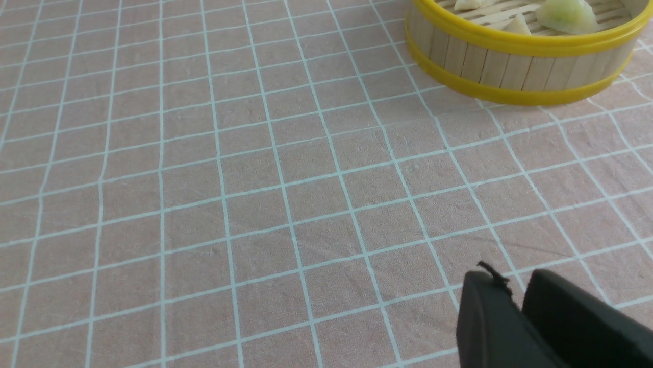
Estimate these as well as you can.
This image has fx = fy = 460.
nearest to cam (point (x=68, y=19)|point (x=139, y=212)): point (x=139, y=212)
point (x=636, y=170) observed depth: 367 mm
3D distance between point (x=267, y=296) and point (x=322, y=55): 271 mm
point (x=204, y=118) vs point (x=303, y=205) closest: point (x=303, y=205)
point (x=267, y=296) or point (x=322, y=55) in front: point (x=267, y=296)
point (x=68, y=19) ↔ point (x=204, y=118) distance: 267 mm
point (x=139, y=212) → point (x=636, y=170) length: 398 mm
